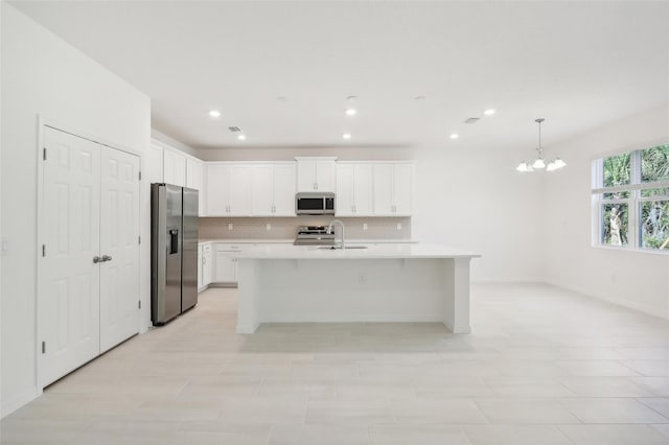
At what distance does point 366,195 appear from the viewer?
6.56 meters

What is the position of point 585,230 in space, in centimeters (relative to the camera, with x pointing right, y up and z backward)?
(424, -13, -580)

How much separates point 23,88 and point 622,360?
205 inches

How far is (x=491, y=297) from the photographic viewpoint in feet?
18.2

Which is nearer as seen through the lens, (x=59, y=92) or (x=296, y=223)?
(x=59, y=92)

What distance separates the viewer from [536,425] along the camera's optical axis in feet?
6.85

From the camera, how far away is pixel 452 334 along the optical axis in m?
3.73

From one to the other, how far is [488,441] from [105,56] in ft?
13.5

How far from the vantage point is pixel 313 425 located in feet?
6.86

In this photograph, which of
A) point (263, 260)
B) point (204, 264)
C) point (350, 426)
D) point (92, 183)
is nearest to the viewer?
point (350, 426)

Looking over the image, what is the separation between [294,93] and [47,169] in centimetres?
241

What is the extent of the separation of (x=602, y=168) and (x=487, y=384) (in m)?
4.84

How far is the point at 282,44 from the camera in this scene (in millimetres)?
2850

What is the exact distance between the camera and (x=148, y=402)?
2348mm

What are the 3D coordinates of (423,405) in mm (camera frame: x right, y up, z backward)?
(600, -1232, -2312)

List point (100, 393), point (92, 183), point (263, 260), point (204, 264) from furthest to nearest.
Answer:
point (204, 264) > point (263, 260) > point (92, 183) > point (100, 393)

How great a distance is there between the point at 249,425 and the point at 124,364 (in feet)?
5.21

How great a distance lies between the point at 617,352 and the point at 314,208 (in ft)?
15.4

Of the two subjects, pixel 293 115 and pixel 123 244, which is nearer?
pixel 123 244

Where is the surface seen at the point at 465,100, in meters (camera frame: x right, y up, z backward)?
(1.59, 1.47, -4.16)

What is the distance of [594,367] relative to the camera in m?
2.92

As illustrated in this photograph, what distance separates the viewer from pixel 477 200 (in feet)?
23.0

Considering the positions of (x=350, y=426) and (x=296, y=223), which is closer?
(x=350, y=426)
